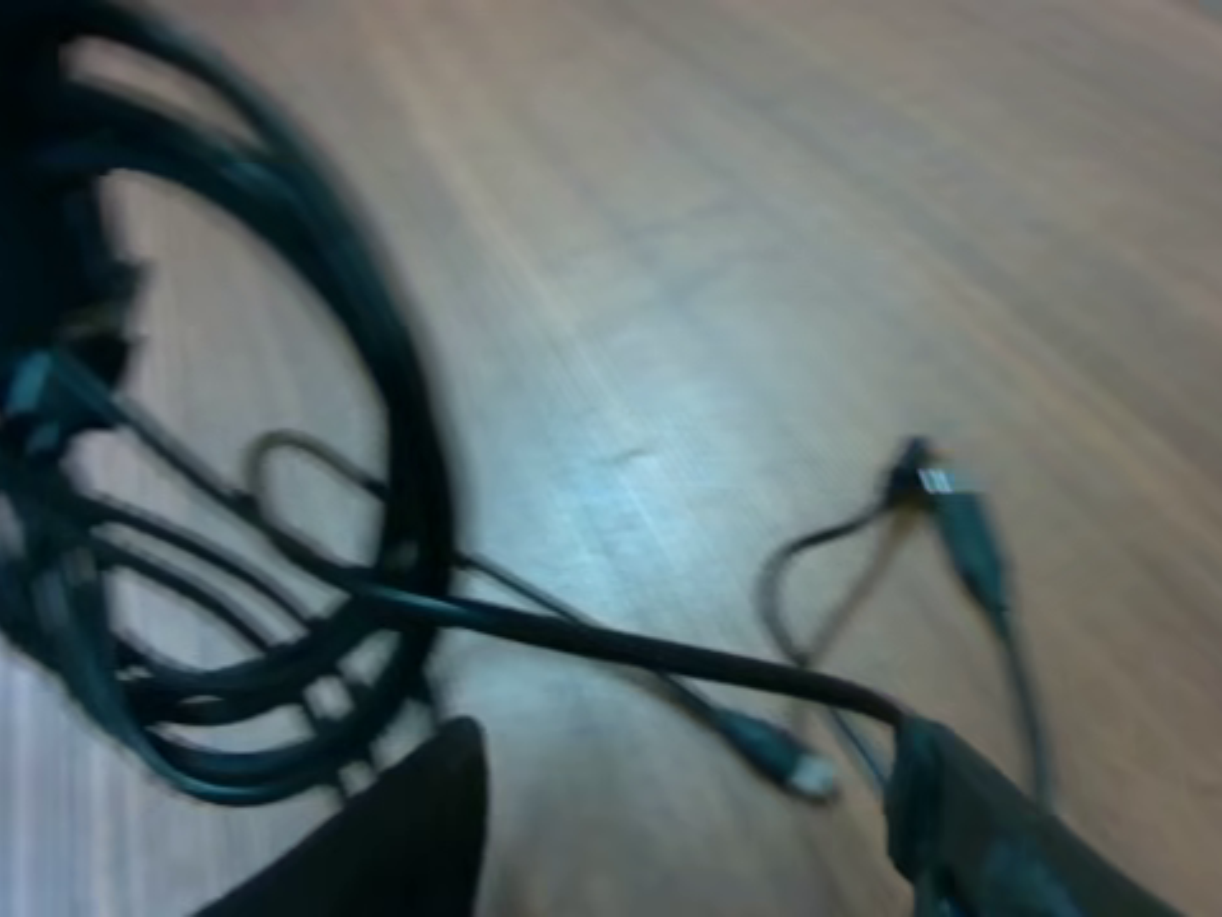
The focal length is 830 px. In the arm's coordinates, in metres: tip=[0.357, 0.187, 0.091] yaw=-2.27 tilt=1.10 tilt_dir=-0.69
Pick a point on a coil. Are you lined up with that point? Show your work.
Coil: at (199, 635)
Where the gripper would land, going straight down: below the image
Error right in the image ~ -0.142 m
Error up in the image ~ 0.070 m
Image right, in the arm's axes = (cos(yaw), sin(yaw)) = (cos(-2.27), sin(-2.27)) = (-0.644, -0.765)
Image up, in the arm's axes = (-sin(yaw), cos(yaw)) = (0.765, -0.644)
Move = error right * image right + error up * image up = -0.142 * (-0.644, -0.765) + 0.070 * (0.765, -0.644) = (0.145, 0.064) m
Target = tip + move = (0.357, 0.187) + (0.145, 0.064) = (0.502, 0.251) m
Length of the move = sqrt(0.145**2 + 0.064**2) = 0.158 m
Lined up (within 0.02 m)? 0.158 >= 0.02, so no
